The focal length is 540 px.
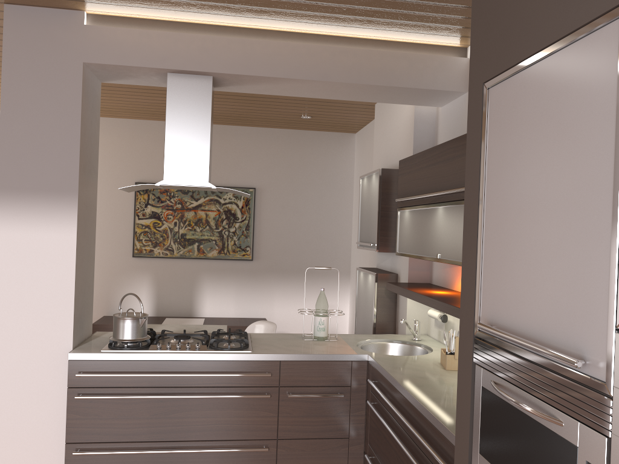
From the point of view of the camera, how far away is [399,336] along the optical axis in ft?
11.7

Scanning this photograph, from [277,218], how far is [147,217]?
4.56 ft

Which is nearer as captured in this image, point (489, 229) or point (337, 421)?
point (489, 229)

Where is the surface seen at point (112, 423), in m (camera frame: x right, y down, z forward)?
(-1.03, 1.00, 2.80)

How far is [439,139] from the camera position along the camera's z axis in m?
3.55

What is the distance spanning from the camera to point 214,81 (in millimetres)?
3111

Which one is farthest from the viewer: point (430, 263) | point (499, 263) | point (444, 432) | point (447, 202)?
point (430, 263)

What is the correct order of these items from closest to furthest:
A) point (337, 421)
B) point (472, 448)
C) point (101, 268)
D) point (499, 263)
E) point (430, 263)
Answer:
1. point (499, 263)
2. point (472, 448)
3. point (337, 421)
4. point (430, 263)
5. point (101, 268)

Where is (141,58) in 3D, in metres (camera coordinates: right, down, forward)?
(-0.90, -0.93, 2.88)

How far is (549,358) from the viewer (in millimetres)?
1247

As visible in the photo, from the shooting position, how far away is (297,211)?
235 inches

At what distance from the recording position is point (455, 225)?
2.50 meters

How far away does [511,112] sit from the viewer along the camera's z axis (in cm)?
146

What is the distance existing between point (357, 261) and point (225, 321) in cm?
153

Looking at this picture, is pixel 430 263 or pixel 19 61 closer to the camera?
pixel 19 61

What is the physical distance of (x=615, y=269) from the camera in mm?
1036

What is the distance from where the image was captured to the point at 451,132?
11.0 feet

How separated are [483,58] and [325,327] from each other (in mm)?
2064

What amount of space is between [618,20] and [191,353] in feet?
7.96

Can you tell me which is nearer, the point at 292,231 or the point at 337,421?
the point at 337,421

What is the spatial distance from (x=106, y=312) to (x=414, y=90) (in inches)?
162

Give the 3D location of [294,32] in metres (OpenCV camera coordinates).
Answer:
(-0.08, -1.13, 3.03)

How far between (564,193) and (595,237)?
15cm
